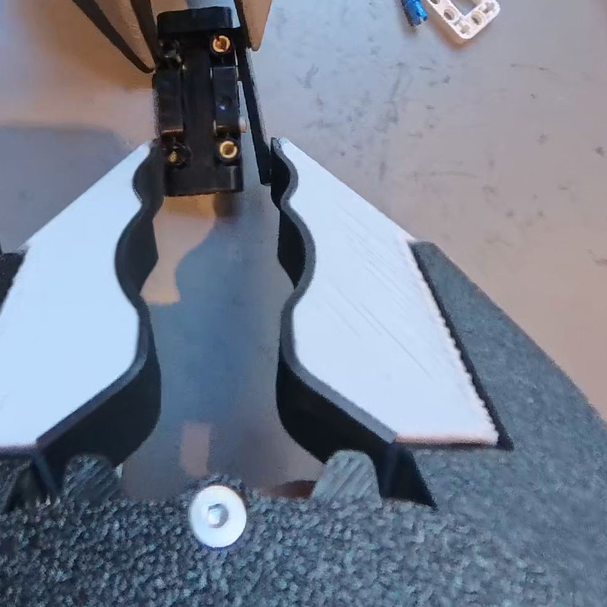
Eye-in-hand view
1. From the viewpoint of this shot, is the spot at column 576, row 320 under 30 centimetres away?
Yes
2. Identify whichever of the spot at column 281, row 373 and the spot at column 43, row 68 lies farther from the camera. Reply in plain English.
Out of the spot at column 281, row 373 and the spot at column 43, row 68, the one further from the camera is the spot at column 43, row 68.
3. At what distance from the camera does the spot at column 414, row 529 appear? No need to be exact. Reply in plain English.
Relative to the camera, the spot at column 414, row 529 sits at a depth of 6 centimetres.
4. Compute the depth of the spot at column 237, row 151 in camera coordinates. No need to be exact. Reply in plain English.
In this image, the depth of the spot at column 237, row 151 is roughly 14 centimetres.
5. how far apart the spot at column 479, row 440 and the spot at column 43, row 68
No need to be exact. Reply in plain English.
Measured point to point, the spot at column 479, row 440 and the spot at column 43, row 68 are 15 centimetres apart.
